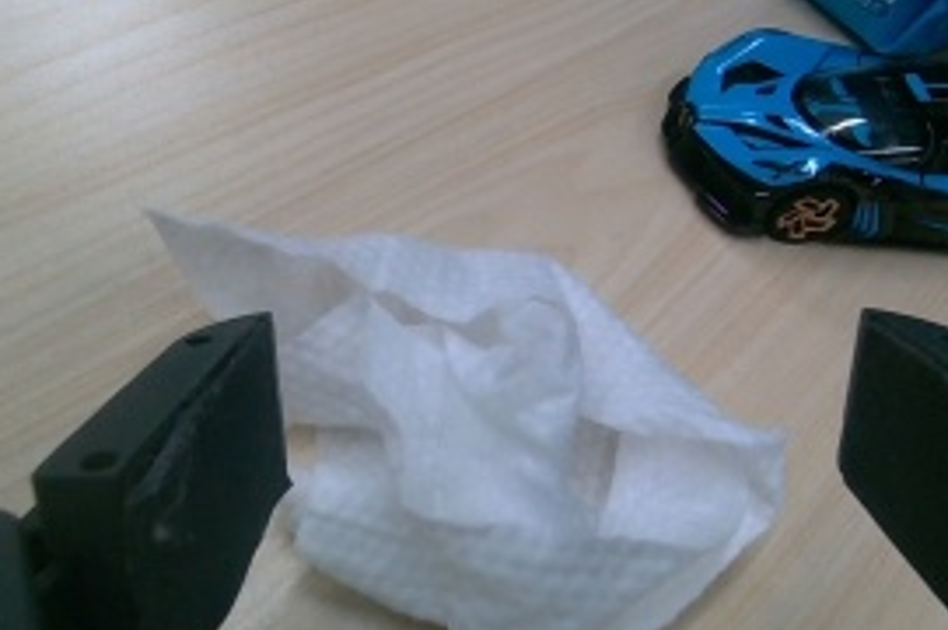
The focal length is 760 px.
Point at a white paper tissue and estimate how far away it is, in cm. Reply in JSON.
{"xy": [533, 491], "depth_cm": 12.1}
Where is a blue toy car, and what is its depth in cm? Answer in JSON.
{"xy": [837, 141], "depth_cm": 21.0}
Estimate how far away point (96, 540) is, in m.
0.06
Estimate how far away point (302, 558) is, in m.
0.13
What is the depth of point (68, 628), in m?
0.06
